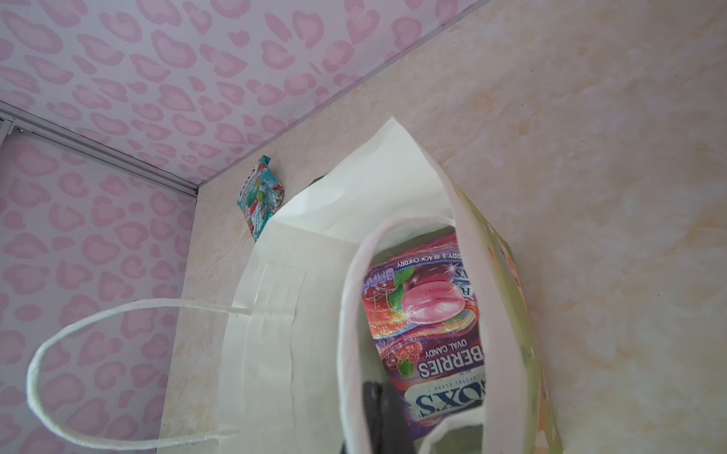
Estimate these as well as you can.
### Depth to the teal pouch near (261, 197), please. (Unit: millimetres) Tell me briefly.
From where the picture was taken, the teal pouch near (261, 197) is about 638 mm away.

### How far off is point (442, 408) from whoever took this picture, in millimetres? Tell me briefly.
The camera is separated from point (442, 408) by 234 mm.

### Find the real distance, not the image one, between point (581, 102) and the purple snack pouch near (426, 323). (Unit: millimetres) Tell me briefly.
The real-world distance between point (581, 102) and the purple snack pouch near (426, 323) is approximately 329 mm.

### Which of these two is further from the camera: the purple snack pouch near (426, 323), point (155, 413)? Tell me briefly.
Depth comparison of the purple snack pouch near (426, 323) and point (155, 413): the farther is point (155, 413).

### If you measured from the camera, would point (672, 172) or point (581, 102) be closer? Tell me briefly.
Between point (672, 172) and point (581, 102), the one more in the foreground is point (672, 172).

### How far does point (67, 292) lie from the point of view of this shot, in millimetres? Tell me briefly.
In this image, the depth of point (67, 292) is roughly 687 mm.

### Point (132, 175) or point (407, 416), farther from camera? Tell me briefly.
For point (132, 175) versus point (407, 416), the deeper object is point (132, 175).

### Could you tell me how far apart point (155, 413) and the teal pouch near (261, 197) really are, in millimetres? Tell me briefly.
Taking depth into account, point (155, 413) and the teal pouch near (261, 197) are 603 mm apart.

